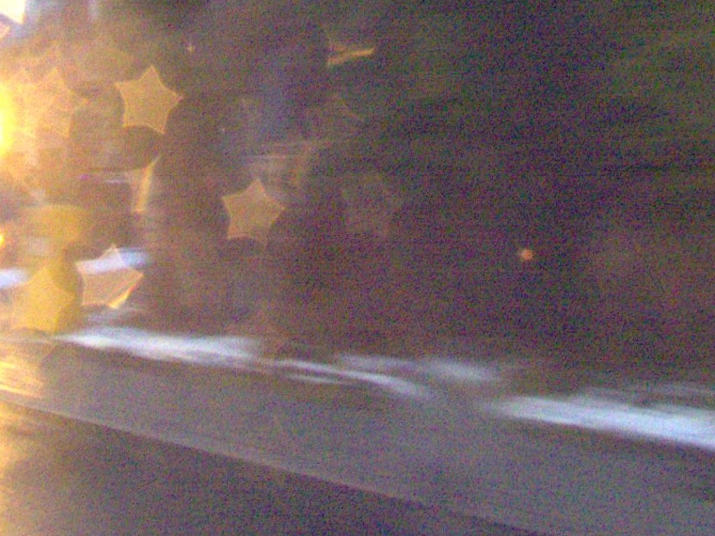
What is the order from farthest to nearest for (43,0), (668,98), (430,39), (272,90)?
(43,0) → (272,90) → (430,39) → (668,98)

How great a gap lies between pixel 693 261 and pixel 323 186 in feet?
9.50

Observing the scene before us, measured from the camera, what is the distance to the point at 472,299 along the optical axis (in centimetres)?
728

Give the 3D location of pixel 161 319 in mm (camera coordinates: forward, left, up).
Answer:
(8635, 1814, -461)

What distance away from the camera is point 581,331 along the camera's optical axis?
6.14 m

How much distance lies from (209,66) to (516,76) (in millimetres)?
3579

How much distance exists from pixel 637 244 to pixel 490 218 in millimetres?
1059

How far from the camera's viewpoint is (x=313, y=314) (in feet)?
24.4

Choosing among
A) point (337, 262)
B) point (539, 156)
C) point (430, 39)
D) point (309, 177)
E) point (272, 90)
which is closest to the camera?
point (539, 156)

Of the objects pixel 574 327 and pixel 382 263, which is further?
pixel 382 263

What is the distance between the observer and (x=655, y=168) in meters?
6.77

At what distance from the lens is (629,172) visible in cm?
647

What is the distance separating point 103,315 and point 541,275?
17.8 ft

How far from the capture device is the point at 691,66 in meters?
6.28

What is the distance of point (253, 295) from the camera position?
330 inches

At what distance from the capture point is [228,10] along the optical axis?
840 cm

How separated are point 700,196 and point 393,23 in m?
2.56

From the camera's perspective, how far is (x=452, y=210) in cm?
736

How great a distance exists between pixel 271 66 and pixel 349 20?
155 centimetres

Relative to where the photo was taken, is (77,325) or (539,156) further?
(77,325)

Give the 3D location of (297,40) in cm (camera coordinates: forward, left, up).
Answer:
(846, 54, 202)

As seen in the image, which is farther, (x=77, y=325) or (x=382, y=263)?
(x=77, y=325)

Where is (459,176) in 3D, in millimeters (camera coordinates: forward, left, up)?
(7395, -795, 701)
